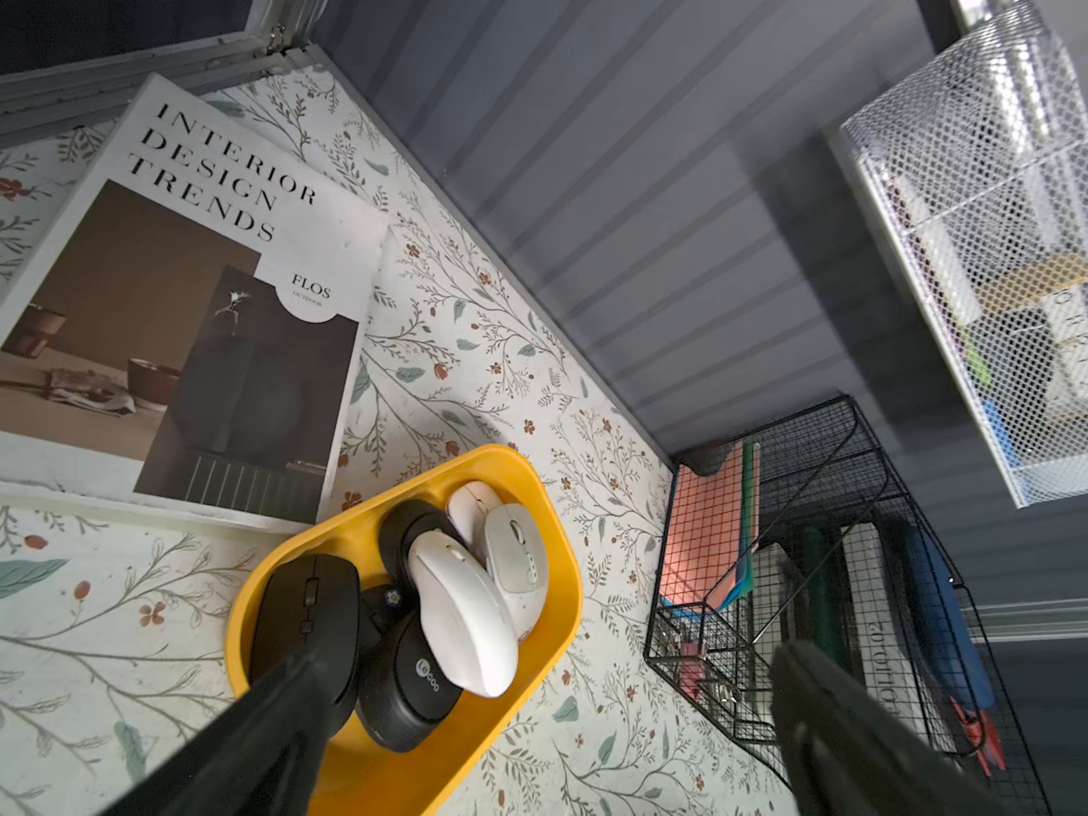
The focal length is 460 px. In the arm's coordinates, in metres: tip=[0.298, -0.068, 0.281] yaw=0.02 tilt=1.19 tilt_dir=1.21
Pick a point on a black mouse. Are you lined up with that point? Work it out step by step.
Black mouse: at (309, 613)
Going straight down, the gripper lands at: (223, 702)
Gap right in the image ≈ 0.023 m
Gap up in the image ≈ 0.042 m
Image right, in the arm's axes = (cos(yaw), sin(yaw)) = (cos(0.02), sin(0.02)) = (1.000, 0.020)
Image up, in the arm's axes = (-sin(yaw), cos(yaw)) = (-0.020, 1.000)
Move = gap right × image right + gap up × image up = 0.023 × (1.000, 0.020) + 0.042 × (-0.020, 1.000) = (0.022, 0.042) m
Target = tip + move = (0.298, -0.068) + (0.022, 0.042) = (0.320, -0.026) m
Length of the move = √(0.022² + 0.042²) = 0.047 m
Lined up (within 0.02 m)? 0.047 ≥ 0.02, so no
